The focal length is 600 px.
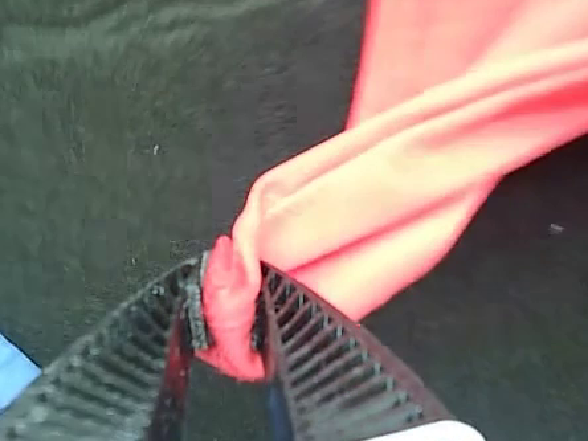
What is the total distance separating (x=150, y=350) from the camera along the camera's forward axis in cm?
10.2

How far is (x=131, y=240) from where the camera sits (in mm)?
233

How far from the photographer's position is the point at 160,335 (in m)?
0.11

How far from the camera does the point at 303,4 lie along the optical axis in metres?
0.20

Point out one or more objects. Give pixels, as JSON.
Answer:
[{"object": "red shirt", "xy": [482, 105]}]

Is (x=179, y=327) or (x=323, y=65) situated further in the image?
(x=323, y=65)

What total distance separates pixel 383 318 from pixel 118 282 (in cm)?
10.7

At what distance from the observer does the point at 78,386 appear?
0.300 feet

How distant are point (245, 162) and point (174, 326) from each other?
11.7 centimetres

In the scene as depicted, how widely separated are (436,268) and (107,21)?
0.501 ft

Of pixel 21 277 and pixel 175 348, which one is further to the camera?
pixel 21 277

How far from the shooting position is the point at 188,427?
26.5cm

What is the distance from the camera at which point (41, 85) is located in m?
0.21

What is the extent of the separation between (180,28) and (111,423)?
0.15 m

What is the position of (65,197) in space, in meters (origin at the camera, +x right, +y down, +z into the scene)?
(-0.086, -0.009, 0.226)

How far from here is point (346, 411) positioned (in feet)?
0.30

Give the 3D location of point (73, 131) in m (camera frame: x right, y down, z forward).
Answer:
(-0.080, -0.032, 0.217)
